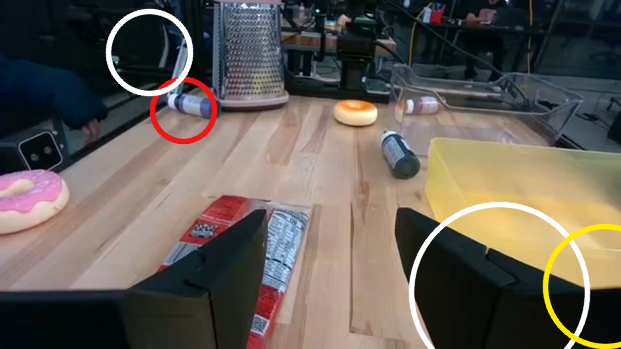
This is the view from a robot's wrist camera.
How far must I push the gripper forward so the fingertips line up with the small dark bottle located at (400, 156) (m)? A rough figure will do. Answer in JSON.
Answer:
{"result_m": 0.30}
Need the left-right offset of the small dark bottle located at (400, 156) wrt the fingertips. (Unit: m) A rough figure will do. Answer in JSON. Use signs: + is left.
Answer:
{"left_m": -0.11}
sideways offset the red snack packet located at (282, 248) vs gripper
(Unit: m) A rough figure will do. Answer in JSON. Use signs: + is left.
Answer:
{"left_m": 0.03}
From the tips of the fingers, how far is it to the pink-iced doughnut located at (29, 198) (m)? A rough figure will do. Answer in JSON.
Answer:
{"result_m": 0.33}
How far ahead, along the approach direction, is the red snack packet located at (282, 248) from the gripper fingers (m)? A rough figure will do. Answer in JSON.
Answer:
{"result_m": 0.15}
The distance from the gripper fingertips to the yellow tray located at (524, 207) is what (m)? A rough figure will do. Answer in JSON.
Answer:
{"result_m": 0.37}
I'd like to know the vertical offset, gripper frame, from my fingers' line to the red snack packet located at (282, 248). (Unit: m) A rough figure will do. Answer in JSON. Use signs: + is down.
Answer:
{"down_m": 0.11}
